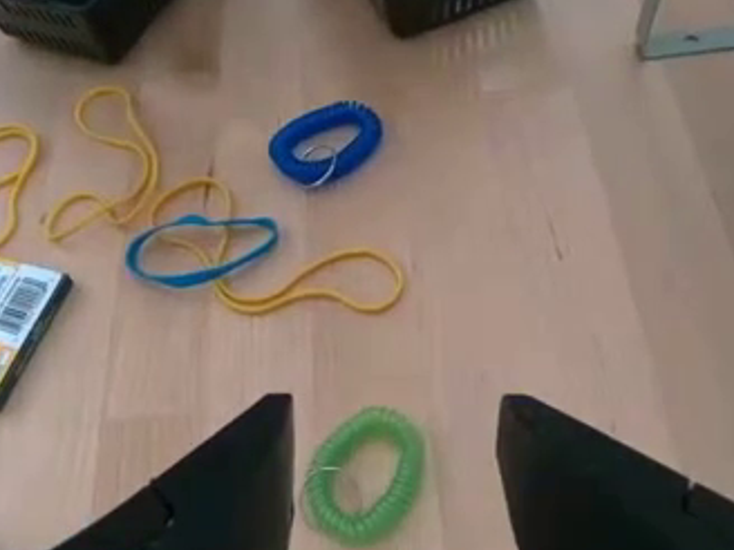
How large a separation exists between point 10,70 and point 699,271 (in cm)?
39.7

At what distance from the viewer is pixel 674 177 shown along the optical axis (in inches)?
13.74

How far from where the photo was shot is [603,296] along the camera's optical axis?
0.320 metres

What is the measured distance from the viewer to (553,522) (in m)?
0.086

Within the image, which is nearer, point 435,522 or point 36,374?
point 435,522

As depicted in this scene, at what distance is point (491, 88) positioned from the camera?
38.9 centimetres

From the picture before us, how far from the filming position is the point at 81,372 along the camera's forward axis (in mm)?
323

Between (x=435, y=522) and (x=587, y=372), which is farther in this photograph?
(x=587, y=372)

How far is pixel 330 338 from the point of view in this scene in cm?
32.1

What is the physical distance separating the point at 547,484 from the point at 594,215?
27.3cm

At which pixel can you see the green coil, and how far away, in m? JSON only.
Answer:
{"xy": [363, 470], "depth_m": 0.290}

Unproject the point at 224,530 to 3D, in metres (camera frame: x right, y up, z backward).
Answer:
(-0.013, -0.023, -0.064)

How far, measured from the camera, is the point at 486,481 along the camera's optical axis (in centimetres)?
28.3

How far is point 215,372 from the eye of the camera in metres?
0.318

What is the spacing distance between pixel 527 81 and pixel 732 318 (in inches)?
6.30

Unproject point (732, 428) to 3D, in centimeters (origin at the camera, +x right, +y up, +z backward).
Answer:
(14.2, -6.0, -28.6)

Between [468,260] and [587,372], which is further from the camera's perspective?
[468,260]

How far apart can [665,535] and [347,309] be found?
26.6 cm
